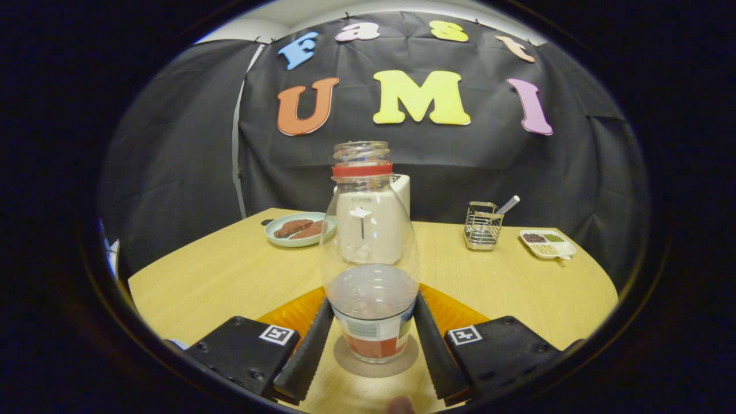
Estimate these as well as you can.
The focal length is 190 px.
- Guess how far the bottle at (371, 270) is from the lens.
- Around 3.7 in
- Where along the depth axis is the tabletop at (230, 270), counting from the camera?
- Around 12.3 in
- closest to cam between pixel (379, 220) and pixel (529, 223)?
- Pixel (379, 220)
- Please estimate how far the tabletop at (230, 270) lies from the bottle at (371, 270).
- Around 15.8 in
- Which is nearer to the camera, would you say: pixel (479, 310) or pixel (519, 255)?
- Pixel (479, 310)
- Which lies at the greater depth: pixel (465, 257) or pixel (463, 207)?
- Pixel (463, 207)
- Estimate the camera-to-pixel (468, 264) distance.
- Around 12.5 in
